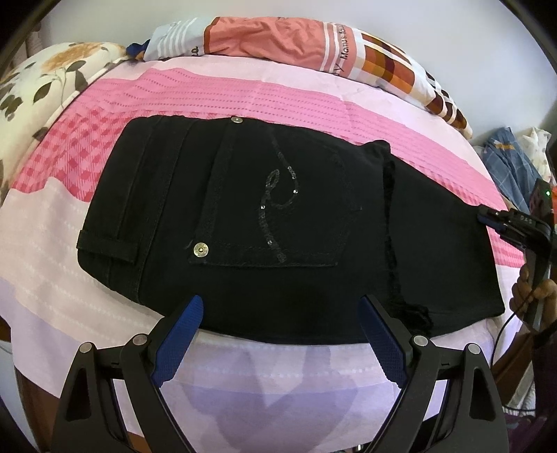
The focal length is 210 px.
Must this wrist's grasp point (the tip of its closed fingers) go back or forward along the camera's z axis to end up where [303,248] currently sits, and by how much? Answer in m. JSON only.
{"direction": "forward", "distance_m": 0.027}

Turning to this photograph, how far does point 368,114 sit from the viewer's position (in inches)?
13.01

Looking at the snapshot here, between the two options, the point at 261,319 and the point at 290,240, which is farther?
the point at 290,240

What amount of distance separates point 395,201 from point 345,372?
0.560 feet

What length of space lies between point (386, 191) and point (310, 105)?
0.200 m

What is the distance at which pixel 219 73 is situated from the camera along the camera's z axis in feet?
1.006

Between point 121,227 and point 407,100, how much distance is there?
69.5cm

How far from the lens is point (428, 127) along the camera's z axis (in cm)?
40.4

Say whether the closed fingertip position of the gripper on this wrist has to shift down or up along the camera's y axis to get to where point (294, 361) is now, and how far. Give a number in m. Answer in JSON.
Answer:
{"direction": "down", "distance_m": 0.054}

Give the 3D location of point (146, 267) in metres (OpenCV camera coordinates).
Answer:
(-0.087, 0.020, 0.121)

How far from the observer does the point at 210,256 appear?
0.451ft

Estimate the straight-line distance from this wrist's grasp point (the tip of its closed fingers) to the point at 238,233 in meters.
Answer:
0.048

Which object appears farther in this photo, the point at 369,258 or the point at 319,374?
the point at 369,258

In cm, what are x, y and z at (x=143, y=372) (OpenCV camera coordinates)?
(-4.4, 4.5, 4.9)

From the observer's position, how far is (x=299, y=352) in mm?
139

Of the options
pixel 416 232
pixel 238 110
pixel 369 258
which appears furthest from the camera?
pixel 238 110

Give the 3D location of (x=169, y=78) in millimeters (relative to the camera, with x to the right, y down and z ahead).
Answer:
(-193, -278, 266)

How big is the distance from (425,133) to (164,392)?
608mm

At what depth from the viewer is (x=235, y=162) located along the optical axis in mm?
155

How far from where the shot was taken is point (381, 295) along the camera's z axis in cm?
16.1

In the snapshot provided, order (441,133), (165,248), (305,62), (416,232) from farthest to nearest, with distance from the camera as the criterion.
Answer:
(441,133), (305,62), (416,232), (165,248)

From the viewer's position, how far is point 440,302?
173 millimetres

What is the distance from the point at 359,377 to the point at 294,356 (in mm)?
57

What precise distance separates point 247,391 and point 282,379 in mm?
26

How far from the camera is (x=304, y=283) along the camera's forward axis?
149 millimetres

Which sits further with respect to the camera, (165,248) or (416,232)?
(416,232)

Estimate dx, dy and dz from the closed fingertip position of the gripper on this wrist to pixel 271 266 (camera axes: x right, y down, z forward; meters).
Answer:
(-0.005, -0.014, 0.017)
